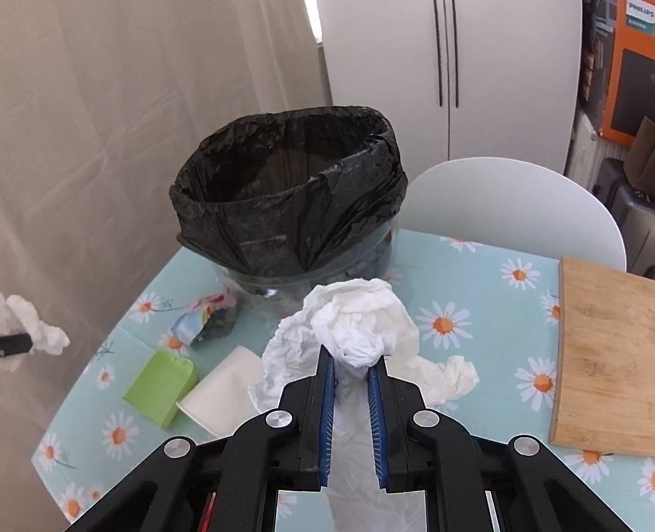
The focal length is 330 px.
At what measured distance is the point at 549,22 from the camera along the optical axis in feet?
2.283

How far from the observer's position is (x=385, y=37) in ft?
3.358

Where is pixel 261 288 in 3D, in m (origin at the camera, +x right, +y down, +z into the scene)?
(-0.066, 0.022, 0.325)

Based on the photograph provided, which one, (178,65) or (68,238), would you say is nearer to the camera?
(68,238)

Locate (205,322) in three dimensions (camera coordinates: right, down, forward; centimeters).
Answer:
(-14.3, 6.5, 36.4)

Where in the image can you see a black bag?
(290, 184)

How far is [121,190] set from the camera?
608 mm

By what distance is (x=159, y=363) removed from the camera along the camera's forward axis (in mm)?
344

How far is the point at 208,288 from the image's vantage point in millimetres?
466

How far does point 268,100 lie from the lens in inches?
38.12

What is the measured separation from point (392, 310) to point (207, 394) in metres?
0.223

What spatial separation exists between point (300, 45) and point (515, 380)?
1243 millimetres

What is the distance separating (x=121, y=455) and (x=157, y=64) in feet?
2.508

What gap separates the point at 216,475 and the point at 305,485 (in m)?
0.021

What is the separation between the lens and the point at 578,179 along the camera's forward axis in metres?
0.925

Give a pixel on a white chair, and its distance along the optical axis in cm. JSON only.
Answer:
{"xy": [507, 200], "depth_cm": 45.9}

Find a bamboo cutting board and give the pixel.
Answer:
(625, 357)

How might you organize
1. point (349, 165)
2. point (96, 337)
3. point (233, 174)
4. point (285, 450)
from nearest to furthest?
point (285, 450) < point (349, 165) < point (233, 174) < point (96, 337)

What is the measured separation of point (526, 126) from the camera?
1011 mm
